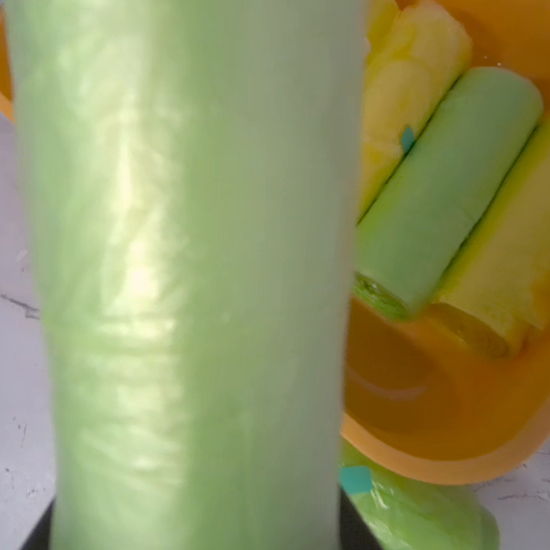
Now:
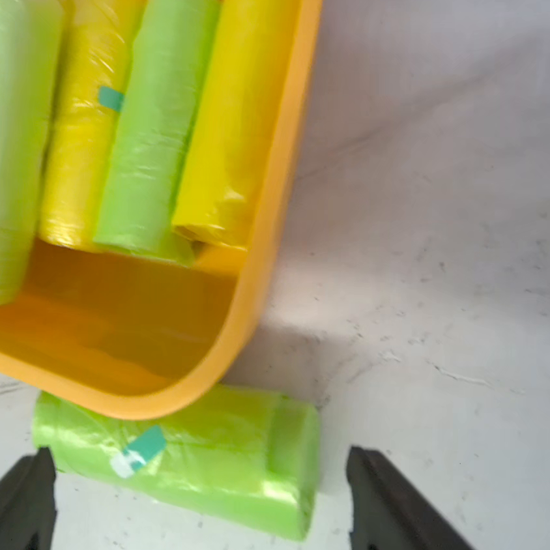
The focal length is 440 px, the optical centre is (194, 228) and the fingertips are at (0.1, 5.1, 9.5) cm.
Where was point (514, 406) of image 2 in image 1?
out of view
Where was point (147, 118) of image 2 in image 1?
[449, 184]
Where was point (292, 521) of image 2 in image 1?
out of view
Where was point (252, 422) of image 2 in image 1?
[465, 515]
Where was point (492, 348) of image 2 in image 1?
out of view
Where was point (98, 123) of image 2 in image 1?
[390, 156]
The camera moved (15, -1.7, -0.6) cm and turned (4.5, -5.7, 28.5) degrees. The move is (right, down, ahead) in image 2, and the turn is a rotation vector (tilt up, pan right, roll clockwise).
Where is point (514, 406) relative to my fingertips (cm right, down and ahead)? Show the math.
Same point in image 1: out of view, so can't triangulate
Estimated depth ≈ 17.6 cm
Right of the camera ≈ 12.8 cm
Down from the camera ≈ 6.7 cm
Offset = (right, down, depth) - fingertips = (12.8, 6.7, 17.6) - (0.1, 5.1, 9.5) = (12.7, 1.6, 8.1) cm
Is that point where the fingertips would close? no
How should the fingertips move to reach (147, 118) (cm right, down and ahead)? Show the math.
Same point in image 1: (449, 184)
Lens distortion: small
Corrected for the turn = (449, 184) rotated by (-4.5, 5.7, -28.5) degrees = (457, 83)
Parallax in x = 457 - 147 = 310 px
Pixels from centre = 457 - 194 = 263 px
Depth = (focal length × move right - pixels from centre × move ahead) / parallax = (440 × 15 - 263 × (-0.6)) / 310 = (6600 - (-157.8)) / 310 = 6757.8 / 310 = 21.8 cm
Right of the camera ≈ -2.3 cm
Down from the camera ≈ -5.1 cm
Offset = (right, down, depth) - fingertips = (-2.3, -5.1, 21.8) - (0.1, 5.1, 9.5) = (-2.4, -10.2, 12.3) cm
Is that point where the fingertips would close? no
